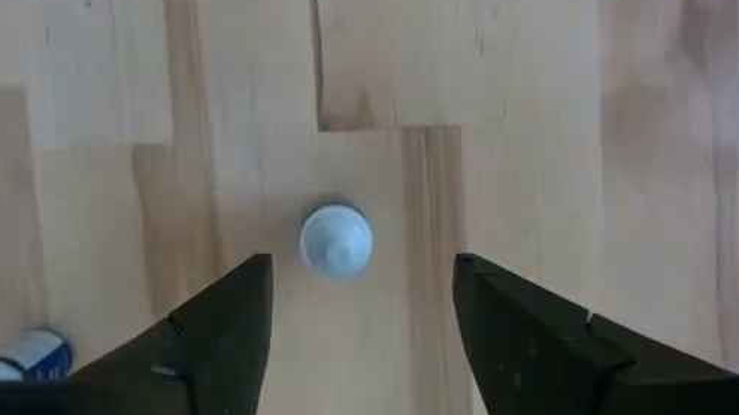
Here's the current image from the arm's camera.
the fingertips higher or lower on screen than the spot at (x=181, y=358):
higher
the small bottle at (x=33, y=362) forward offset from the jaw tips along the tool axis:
1.3 cm
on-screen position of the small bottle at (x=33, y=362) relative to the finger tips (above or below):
below
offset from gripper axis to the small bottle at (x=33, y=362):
9.2 cm left and 3.3 cm down
